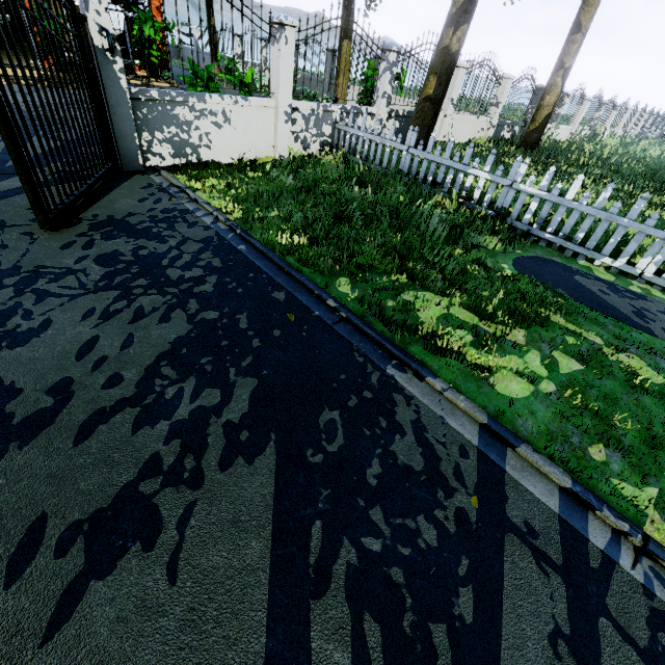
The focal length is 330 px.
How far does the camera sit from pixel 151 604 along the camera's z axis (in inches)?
61.0

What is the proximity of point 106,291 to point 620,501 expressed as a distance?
182 inches

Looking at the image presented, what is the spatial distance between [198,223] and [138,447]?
11.9ft

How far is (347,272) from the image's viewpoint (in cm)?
423

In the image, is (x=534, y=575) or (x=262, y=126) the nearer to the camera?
(x=534, y=575)

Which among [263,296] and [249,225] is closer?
[263,296]

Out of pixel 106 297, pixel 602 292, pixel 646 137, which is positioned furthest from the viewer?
pixel 646 137

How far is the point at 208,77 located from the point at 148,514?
8805 millimetres

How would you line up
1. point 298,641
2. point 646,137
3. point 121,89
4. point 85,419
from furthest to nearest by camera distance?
point 646,137 → point 121,89 → point 85,419 → point 298,641

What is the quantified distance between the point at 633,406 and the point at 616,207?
3631mm

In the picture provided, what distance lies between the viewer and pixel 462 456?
2430 millimetres

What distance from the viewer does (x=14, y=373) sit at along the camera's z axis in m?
2.40

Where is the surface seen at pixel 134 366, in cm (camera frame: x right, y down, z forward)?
(-156, 27, 262)

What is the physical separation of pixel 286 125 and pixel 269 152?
2.26 feet

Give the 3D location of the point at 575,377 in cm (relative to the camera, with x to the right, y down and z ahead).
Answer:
(235, 44, 322)

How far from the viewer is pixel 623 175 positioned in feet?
36.8

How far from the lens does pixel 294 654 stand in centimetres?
149

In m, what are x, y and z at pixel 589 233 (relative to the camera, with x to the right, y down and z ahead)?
(4.37, -1.68, 5.64)

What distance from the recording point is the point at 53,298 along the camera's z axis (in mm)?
3090

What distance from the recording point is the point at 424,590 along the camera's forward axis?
5.73 ft

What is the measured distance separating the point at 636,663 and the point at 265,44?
2827cm

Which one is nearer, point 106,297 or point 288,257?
point 106,297

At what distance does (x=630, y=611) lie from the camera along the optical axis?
1.82 m
